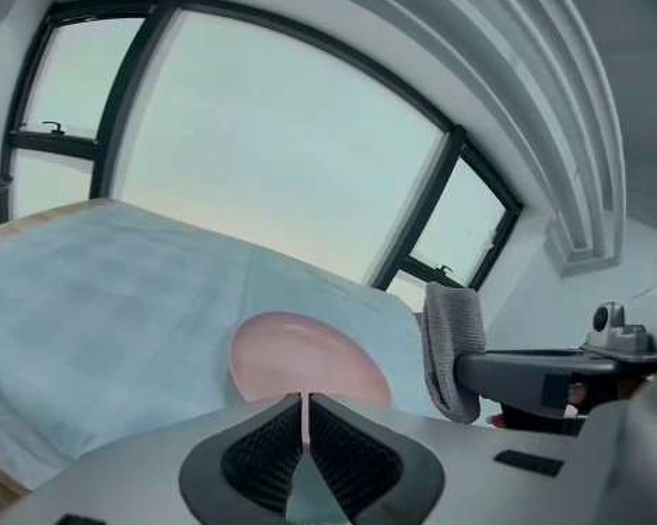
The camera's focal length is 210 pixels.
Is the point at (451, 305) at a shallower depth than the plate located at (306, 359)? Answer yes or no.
Yes.

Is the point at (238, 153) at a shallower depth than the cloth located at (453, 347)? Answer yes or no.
No.

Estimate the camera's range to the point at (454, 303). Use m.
Roughly 0.146 m.

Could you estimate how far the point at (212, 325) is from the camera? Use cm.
That's 29.0 cm.

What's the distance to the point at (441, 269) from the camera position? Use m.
About 1.438 m.

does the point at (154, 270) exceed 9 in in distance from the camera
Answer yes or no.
Yes.

